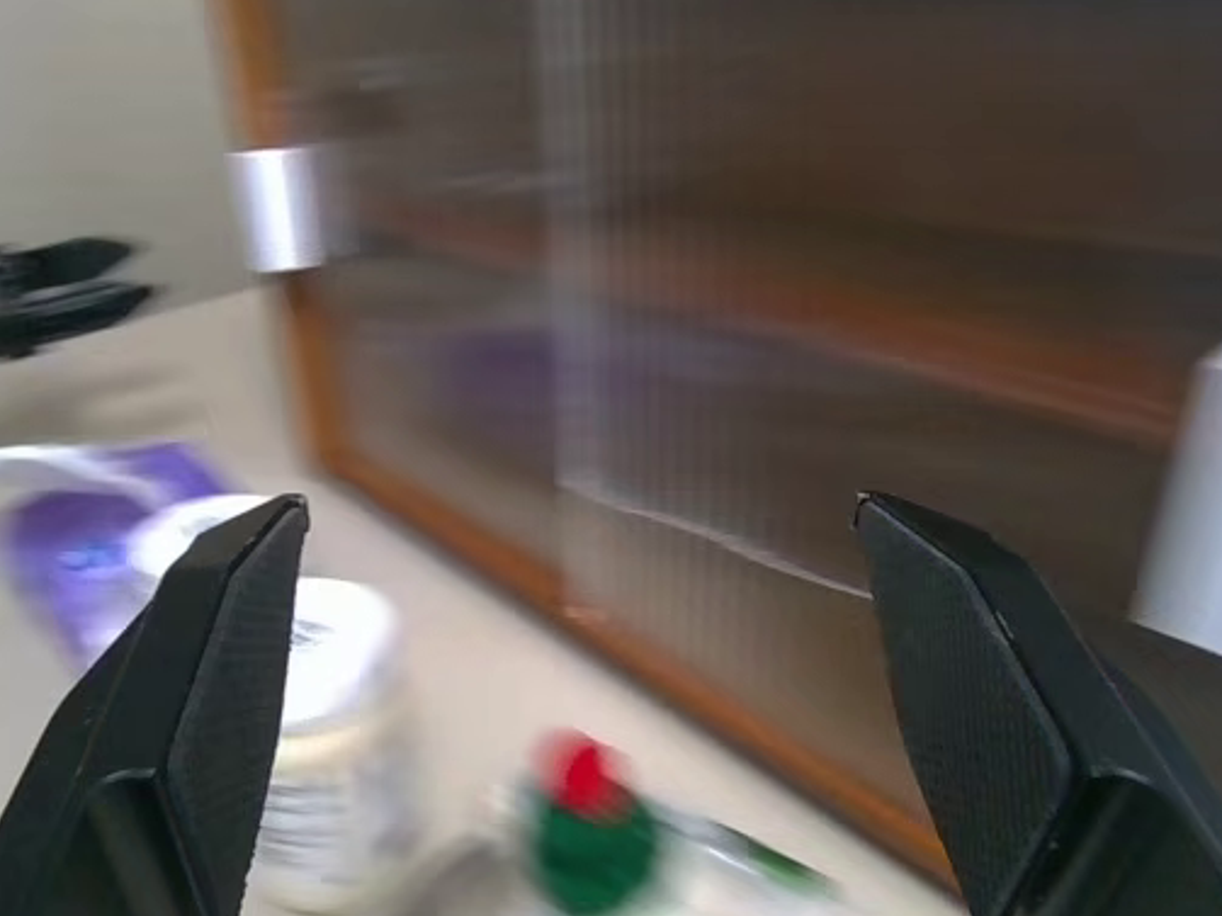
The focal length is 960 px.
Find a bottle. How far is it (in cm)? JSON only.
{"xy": [321, 739], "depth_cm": 25.2}
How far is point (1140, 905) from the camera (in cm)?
6.6
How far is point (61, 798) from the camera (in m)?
0.065
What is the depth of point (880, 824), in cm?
28.8
